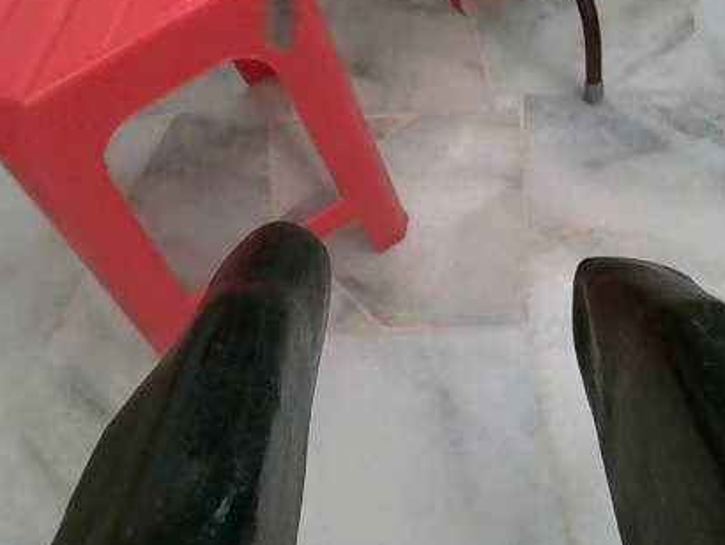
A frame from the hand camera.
- At what distance from the camera does the spot at pixel (490, 241) appear, in centimetres?
- 90.2 centimeters
- Would you say the spot at pixel (404, 59) or the spot at pixel (487, 453) is farther from the camera?
- The spot at pixel (404, 59)
- Where along the depth axis is the spot at pixel (536, 533), counting from the camera, in centimetres?
- 75.4 centimeters
- distance camera the spot at pixel (246, 202)
Give it in centimetres.
- 97.2 centimeters
- From the camera, how far is the spot at pixel (483, 103), in centimetres?
- 99.1 centimeters
- Would you say the spot at pixel (221, 115) sits under 250 centimeters away from the camera? (yes/no)
- Yes
